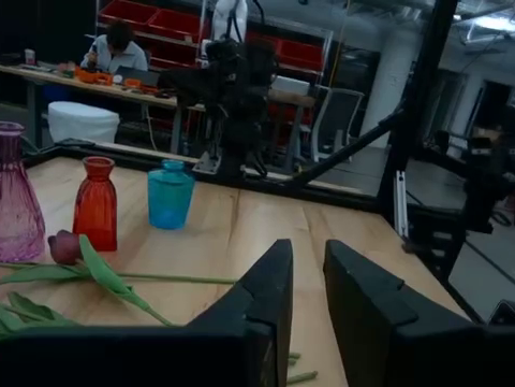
(1) Sweeping left in the camera image, does the gripper travel toward or away from the red vase located at (97, 197)?
Solution: Toward
(2) Imagine wiping the image blank with a sideways stroke beginning at the left border. Does the blue vase located at (171, 182) vanish ahead of the centre point?
Solution: Yes
(3) Before grasping, the arm should get the pink vase located at (9, 226) into the image centre. Should the camera yaw left or right?
Solution: Left
(4) If the pink vase located at (9, 226) switched sides relative to the gripper, would it end up on the camera's right?
Solution: Yes
(5) Which side edge of the image, right or left, would the blue vase located at (171, 182) reach first if pushed sideways along the shortest route out?
Solution: Left
